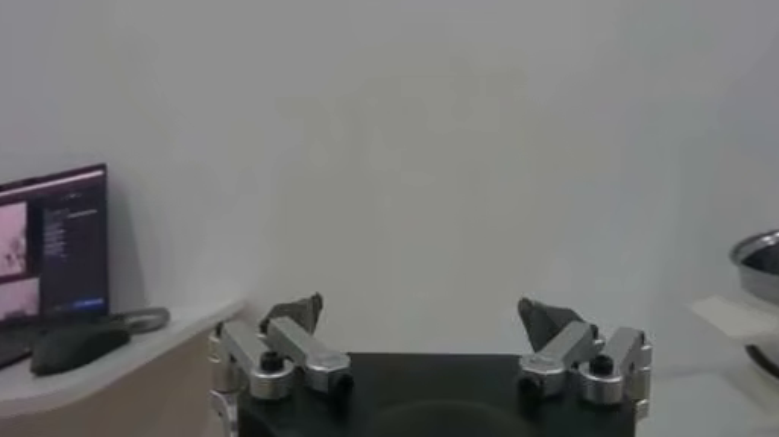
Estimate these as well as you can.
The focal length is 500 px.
Question: Tell me the distance from the viewpoint to the mouse. (in inches)
Answer: around 20.6 in

Question: The mouse: how wide? (in inches)
Answer: around 1.6 in

